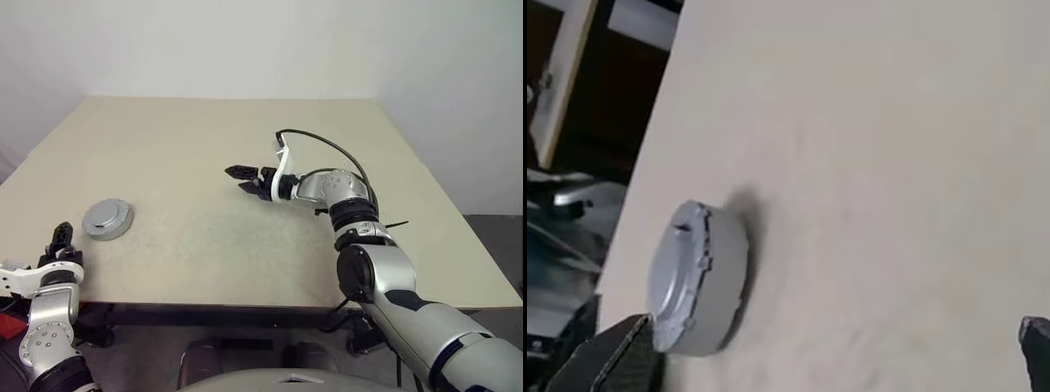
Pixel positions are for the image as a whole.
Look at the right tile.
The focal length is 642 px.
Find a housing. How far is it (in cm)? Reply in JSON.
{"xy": [692, 277], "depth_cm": 34.0}
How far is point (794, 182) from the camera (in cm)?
32.6
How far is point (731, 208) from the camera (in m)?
0.39
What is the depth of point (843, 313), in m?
0.26
